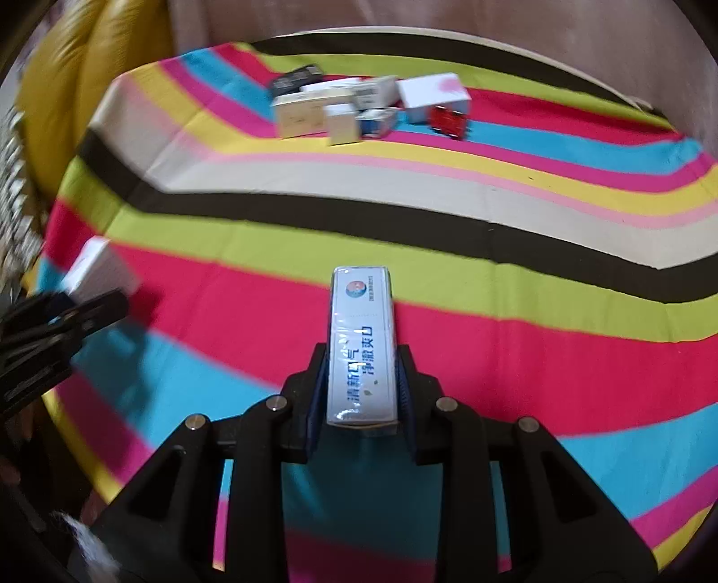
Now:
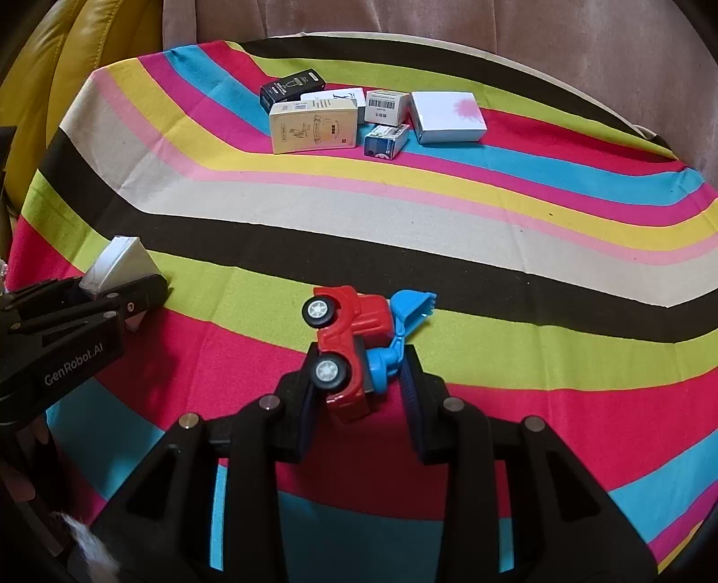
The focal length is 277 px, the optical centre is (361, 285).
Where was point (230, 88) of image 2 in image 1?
[240, 85]
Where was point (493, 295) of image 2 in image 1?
[456, 239]
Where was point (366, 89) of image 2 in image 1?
[361, 78]
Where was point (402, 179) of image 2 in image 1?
[388, 152]
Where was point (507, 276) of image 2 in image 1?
[470, 223]
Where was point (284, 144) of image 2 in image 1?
[287, 129]
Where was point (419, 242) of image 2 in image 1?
[394, 199]
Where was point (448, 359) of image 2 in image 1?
[405, 284]
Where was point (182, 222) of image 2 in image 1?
[201, 195]
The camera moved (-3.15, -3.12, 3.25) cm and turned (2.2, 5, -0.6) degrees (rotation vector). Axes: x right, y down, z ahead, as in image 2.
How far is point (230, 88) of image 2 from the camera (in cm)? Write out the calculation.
Match in image 1: (240, 85)
Lens distortion: too large to triangulate
Depth ≈ 27.2 cm
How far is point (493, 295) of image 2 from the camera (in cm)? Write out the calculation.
Match in image 1: (456, 239)
Lens distortion: too large to triangulate
Depth ≈ 15.8 cm
